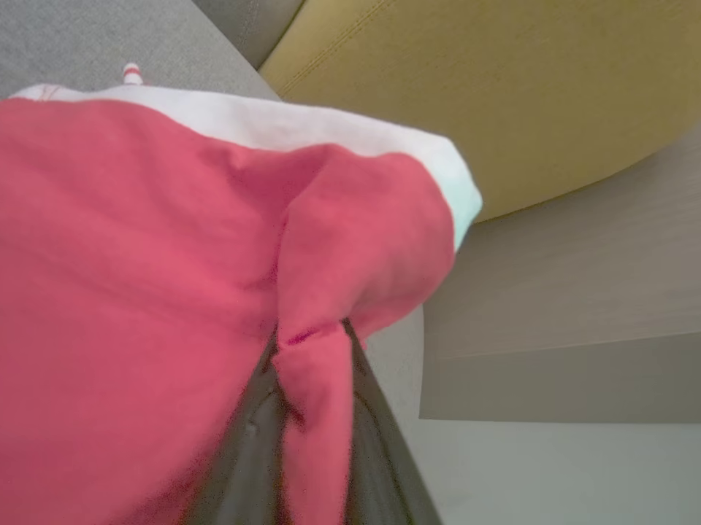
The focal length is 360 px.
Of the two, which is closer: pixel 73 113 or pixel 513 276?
pixel 73 113

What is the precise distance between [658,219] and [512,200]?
133 mm

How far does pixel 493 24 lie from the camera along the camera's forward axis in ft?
1.017

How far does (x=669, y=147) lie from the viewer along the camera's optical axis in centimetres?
41.8

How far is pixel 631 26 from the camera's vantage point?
0.302m

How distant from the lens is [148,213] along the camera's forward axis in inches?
4.04

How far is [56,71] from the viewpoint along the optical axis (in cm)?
15.2

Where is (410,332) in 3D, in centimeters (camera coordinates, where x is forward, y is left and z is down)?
(39.1, -6.4, 7.5)

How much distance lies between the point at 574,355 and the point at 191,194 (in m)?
0.399

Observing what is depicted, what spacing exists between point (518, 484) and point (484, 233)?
379 millimetres

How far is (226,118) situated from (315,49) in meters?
0.305

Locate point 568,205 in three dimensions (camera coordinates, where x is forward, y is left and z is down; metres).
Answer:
(0.452, -0.251, -0.066)

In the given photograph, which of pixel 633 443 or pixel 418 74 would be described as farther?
pixel 633 443

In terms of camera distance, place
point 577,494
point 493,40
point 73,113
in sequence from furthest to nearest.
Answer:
point 577,494, point 493,40, point 73,113

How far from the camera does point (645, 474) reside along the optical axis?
1.535 feet

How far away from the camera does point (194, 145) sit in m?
0.110

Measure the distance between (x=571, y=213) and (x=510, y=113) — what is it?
0.156 metres

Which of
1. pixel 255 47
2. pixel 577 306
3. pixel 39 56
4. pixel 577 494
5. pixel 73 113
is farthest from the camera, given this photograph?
pixel 577 494

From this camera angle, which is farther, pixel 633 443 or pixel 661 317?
pixel 633 443

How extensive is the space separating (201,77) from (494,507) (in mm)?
658

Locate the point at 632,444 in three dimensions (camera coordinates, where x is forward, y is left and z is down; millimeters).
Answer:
(493, -377, 244)

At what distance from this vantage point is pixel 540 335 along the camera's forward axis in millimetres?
387

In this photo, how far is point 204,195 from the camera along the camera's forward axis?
10.7 cm
